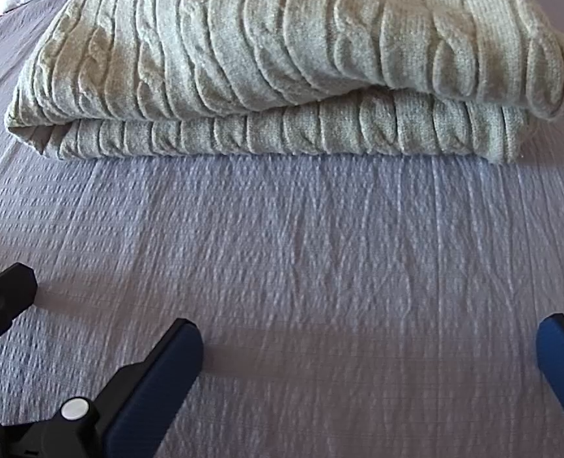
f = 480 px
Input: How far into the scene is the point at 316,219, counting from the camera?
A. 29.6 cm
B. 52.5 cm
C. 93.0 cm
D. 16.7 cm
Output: D. 16.7 cm
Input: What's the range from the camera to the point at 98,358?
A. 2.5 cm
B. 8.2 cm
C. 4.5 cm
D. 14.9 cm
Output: D. 14.9 cm
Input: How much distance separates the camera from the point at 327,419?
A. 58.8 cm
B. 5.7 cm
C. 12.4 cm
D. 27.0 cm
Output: C. 12.4 cm
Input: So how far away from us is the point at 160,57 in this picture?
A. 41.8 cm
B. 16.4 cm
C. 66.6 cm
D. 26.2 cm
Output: B. 16.4 cm
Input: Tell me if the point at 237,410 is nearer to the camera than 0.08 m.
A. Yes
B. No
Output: B. No
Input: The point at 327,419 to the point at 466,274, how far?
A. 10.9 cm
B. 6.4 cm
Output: B. 6.4 cm
